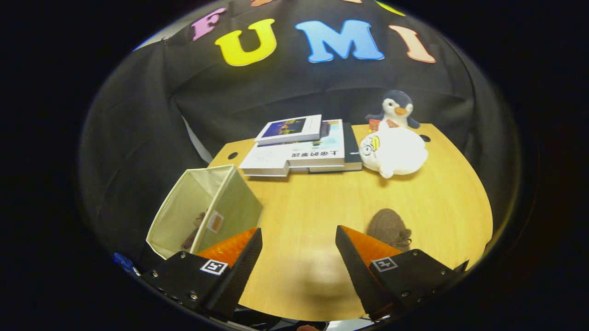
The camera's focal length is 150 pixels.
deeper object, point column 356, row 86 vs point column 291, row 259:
Point column 356, row 86
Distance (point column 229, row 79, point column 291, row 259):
902 millimetres
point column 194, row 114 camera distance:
750 millimetres
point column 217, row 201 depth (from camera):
241 millimetres
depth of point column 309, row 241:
297 millimetres
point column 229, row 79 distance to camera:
585 millimetres
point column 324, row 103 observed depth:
652 millimetres
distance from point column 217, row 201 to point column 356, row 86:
720 millimetres
